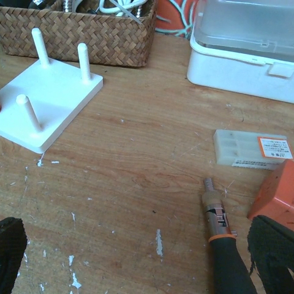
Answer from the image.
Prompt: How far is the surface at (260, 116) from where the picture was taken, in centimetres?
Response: 37.9

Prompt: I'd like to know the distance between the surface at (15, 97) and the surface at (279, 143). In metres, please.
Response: 0.376

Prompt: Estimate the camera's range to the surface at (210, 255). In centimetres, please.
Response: 24.8

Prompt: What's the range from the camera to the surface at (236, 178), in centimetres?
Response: 30.6

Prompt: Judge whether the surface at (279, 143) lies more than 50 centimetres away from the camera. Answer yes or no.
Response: no

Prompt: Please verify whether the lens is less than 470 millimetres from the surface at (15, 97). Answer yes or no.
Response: yes

